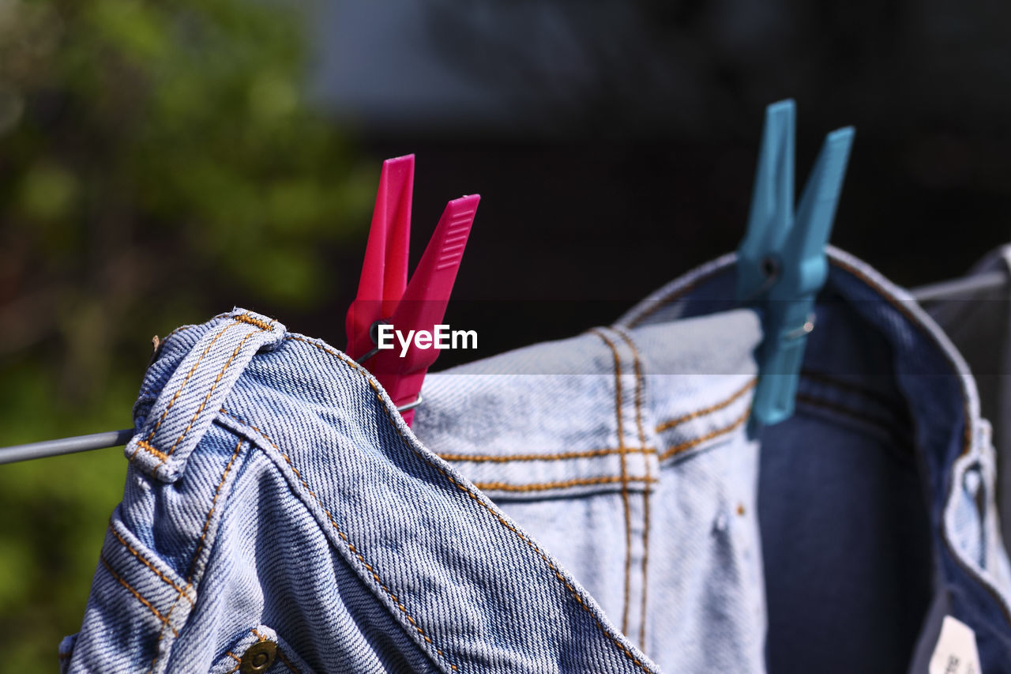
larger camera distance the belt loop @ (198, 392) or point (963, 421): point (963, 421)
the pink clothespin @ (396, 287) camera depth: 11 in
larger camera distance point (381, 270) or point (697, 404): point (697, 404)
